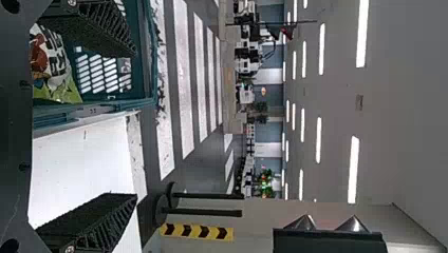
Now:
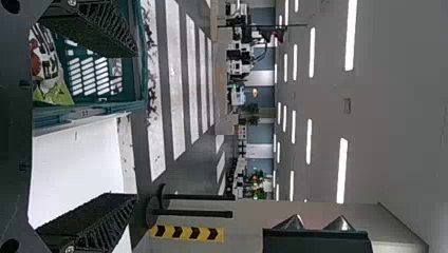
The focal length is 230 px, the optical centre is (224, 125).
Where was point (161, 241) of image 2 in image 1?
[170, 240]
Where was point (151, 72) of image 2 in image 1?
[160, 71]
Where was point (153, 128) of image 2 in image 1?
[162, 126]
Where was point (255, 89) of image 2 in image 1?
[263, 87]
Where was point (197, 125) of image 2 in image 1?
[205, 124]
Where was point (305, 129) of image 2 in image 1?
[315, 127]
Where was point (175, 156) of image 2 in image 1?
[184, 155]
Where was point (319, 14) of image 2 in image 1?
[329, 9]
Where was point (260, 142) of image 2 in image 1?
[269, 141]
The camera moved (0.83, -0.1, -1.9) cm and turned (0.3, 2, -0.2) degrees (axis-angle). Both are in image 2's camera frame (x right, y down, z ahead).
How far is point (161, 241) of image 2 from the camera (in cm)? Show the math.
In image 1: (170, 240)
Lens distortion: small
Without the rotation = (170, 240) rotated by (-0.3, -2, 0.2) degrees = (161, 242)
Disparity in y = 242 − 241 = 1 px, too small to triangulate
Depth ≈ 244.6 cm
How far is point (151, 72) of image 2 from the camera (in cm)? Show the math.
In image 1: (160, 71)
Lens distortion: small
Without the rotation = (160, 71) rotated by (-0.3, -2, 0.2) degrees = (152, 71)
Disparity in x = 152 − 151 = 1 px, too small to triangulate
Depth ≈ 249.2 cm
